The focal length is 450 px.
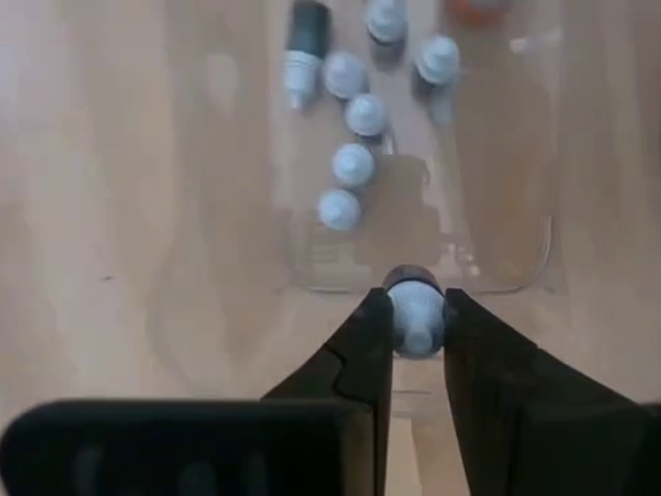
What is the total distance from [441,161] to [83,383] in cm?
24.4

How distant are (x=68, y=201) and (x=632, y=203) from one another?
0.31 meters

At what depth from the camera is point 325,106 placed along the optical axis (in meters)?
0.24

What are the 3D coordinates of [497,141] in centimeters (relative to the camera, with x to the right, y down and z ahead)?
(8.9, -5.7, 23.1)

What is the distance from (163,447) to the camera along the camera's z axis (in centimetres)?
3.6

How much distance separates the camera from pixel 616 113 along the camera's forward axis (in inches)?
8.77

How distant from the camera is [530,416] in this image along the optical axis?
0.06 m

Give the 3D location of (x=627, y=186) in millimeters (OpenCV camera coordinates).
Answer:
(161, -33, 227)

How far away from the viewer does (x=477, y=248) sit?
0.24 meters

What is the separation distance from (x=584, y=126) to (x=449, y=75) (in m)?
0.09

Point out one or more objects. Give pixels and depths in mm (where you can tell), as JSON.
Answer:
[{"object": "tiny white-capped food coloring bottle", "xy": [413, 310], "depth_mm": 104}, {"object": "clear plastic tray", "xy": [534, 207]}]

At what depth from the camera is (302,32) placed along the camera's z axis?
21.1 cm

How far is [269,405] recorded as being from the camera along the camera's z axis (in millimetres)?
38

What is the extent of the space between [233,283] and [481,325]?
19.0cm

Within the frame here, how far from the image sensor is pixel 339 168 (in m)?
0.21
